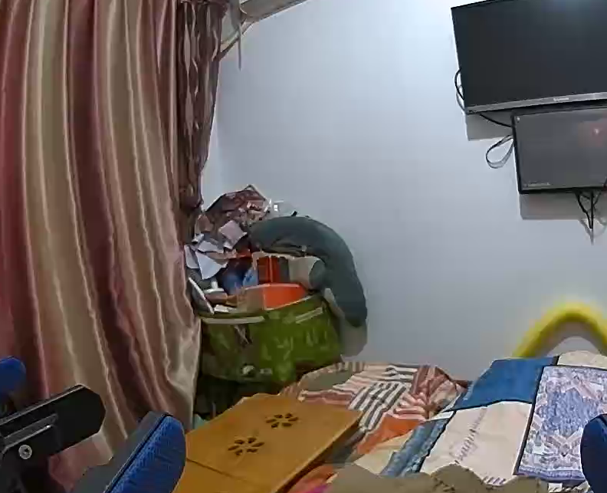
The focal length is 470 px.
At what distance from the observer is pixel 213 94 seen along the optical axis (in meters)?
2.409

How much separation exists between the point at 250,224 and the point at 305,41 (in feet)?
2.997

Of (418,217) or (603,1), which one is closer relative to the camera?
(603,1)

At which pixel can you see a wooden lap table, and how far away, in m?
(256, 453), 0.933 m

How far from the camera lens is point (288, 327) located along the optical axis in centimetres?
184.7

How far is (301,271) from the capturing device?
6.539ft

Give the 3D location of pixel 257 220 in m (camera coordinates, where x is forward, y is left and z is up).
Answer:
(2.224, 0.219, 0.123)

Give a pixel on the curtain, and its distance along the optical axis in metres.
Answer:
[10, 178], 1.534 metres

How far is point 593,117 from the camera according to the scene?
4.414 feet

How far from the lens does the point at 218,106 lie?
2.513m

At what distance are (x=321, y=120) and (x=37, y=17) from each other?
1.392 m

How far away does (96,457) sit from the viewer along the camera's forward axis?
4.999ft

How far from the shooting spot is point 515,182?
1.618 m

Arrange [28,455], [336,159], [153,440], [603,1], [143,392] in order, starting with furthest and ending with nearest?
[336,159]
[143,392]
[603,1]
[28,455]
[153,440]

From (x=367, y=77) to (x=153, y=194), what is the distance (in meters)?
1.054

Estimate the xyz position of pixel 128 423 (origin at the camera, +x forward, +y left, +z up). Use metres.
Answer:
(1.714, 0.724, -0.682)

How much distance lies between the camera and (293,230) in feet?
6.749

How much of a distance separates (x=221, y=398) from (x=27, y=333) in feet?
3.129

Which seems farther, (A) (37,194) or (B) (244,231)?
(B) (244,231)
